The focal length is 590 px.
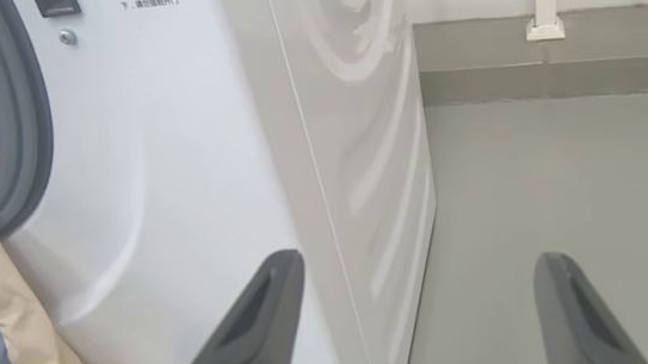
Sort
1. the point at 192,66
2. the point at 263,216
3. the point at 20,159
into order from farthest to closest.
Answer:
the point at 20,159 → the point at 263,216 → the point at 192,66

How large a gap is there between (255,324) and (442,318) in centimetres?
62.8

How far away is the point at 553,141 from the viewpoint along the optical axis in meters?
0.947

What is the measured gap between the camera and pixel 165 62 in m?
0.305

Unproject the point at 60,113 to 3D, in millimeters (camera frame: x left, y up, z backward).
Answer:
(153, 39, -367)

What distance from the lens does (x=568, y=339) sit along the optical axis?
3.45 inches

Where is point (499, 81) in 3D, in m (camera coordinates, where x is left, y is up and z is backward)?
(-0.328, 0.190, -1.090)

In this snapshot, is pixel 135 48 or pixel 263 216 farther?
pixel 263 216

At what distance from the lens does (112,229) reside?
40.2 centimetres

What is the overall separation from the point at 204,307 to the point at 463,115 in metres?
0.798

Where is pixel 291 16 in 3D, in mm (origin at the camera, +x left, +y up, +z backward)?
(18, 95, -349)

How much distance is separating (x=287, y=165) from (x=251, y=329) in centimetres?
25.2

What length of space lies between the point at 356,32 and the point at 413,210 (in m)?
0.274

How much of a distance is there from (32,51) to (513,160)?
0.743 metres

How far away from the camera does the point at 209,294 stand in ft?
1.308

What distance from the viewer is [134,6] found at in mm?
292

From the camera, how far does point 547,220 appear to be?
31.01 inches

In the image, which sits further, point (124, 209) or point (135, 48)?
point (124, 209)

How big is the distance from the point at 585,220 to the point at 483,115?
362mm

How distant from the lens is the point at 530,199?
2.735 feet

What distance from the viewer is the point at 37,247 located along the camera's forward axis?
44.4cm

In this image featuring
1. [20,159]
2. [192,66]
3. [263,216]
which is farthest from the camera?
[20,159]
